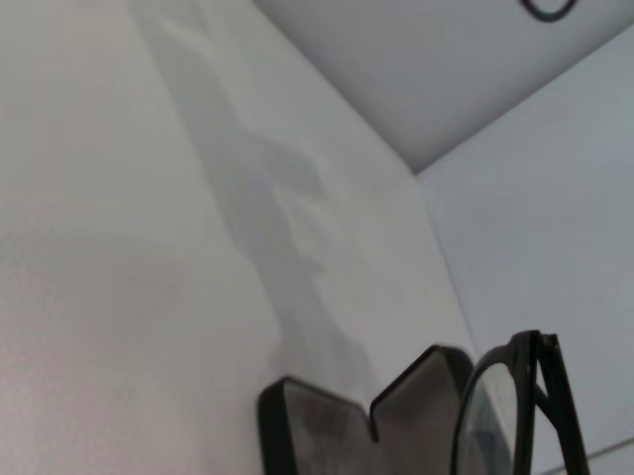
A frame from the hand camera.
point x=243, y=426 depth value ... 0.28 m
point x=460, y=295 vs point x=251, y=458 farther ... point x=460, y=295
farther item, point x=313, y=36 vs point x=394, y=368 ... point x=313, y=36
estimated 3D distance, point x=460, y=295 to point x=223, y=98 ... 0.35 m
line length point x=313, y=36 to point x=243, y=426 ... 0.44 m
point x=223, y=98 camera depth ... 0.45 m
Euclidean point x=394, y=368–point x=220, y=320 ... 0.19 m
